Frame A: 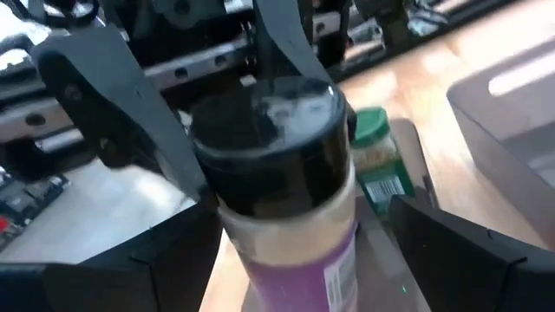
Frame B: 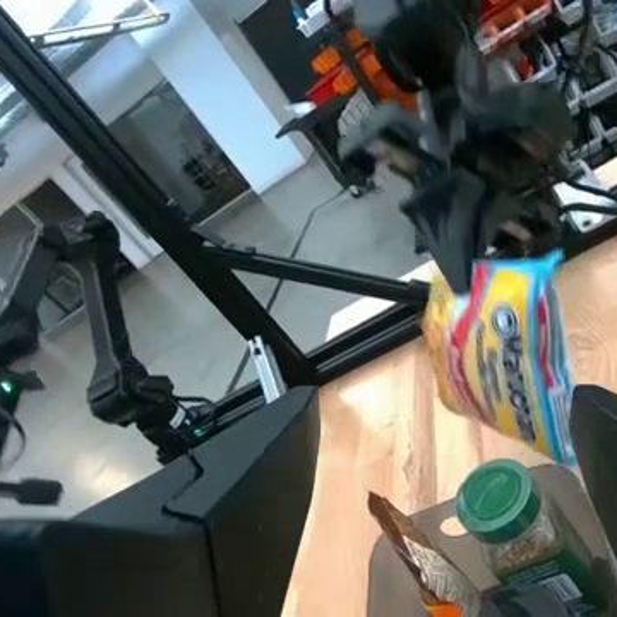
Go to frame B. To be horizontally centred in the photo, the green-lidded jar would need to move left.
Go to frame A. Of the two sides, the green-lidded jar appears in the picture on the right.
